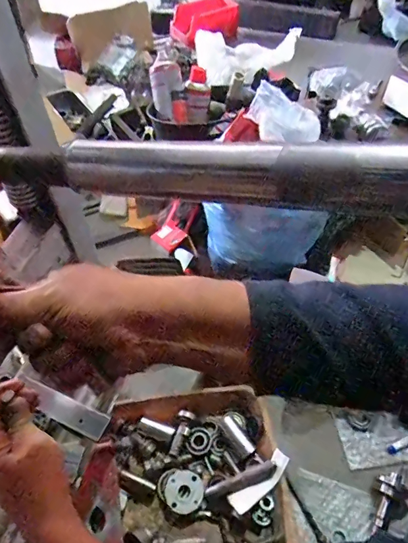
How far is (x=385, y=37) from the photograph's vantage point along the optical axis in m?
1.628

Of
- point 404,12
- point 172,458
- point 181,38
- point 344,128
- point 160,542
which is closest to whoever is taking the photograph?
point 160,542

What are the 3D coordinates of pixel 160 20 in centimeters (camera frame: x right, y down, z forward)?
(-17.2, -99.0, 165.6)

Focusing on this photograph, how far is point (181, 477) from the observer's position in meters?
0.608

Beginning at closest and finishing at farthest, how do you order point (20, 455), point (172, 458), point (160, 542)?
1. point (20, 455)
2. point (160, 542)
3. point (172, 458)

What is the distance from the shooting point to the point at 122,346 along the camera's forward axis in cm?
28.9

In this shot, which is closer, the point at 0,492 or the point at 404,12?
the point at 0,492

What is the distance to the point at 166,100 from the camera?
2.936 ft

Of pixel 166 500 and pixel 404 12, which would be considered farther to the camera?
pixel 404 12

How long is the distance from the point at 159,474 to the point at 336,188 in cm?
58.7

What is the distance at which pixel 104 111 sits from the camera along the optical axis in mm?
1179

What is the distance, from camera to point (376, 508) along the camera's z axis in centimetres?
58.7

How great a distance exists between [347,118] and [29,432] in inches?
30.13

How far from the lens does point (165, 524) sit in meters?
0.590

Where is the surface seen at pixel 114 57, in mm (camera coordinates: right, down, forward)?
(-320, -764, 1502)

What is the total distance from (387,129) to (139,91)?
0.762 metres

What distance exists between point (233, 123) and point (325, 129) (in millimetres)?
217

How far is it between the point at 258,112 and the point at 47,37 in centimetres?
139.5

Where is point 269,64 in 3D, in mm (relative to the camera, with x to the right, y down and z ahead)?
(175, -556, 1127)

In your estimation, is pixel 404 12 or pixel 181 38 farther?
pixel 181 38

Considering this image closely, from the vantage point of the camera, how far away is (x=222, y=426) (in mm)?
643

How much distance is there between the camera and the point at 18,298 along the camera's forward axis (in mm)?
280

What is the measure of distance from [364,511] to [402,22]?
1.632m
